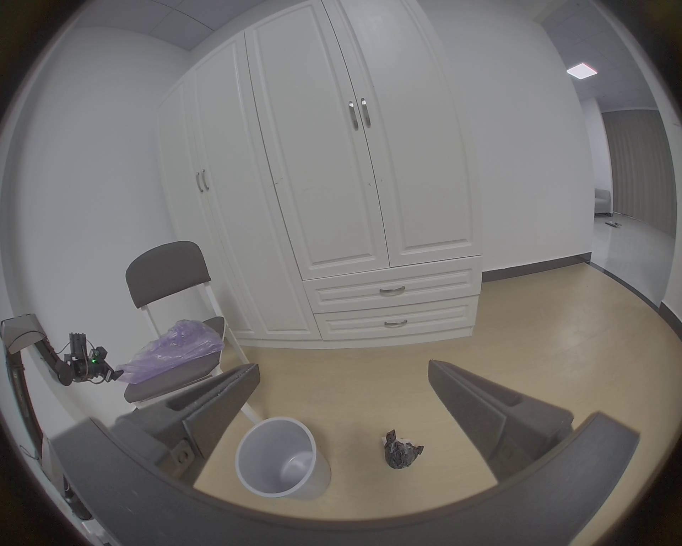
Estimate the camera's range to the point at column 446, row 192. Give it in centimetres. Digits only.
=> 59.1
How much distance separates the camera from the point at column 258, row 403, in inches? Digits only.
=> 28.6
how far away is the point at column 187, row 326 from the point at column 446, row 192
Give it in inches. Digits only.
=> 42.2
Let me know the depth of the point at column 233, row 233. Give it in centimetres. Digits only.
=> 82.1
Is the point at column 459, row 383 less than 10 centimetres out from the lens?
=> yes
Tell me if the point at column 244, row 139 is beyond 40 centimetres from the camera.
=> yes
